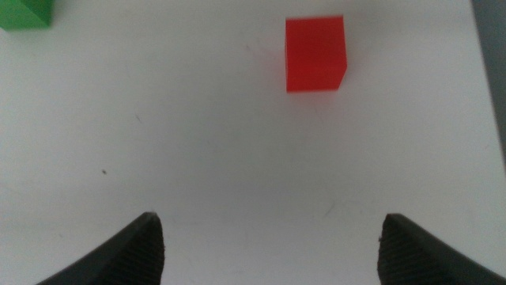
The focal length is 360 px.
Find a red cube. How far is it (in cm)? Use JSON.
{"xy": [315, 46], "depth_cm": 30.3}
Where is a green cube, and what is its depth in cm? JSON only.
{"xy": [25, 14], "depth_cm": 35.8}
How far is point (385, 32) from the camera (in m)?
0.357
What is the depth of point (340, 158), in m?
0.329
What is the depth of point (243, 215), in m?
0.322
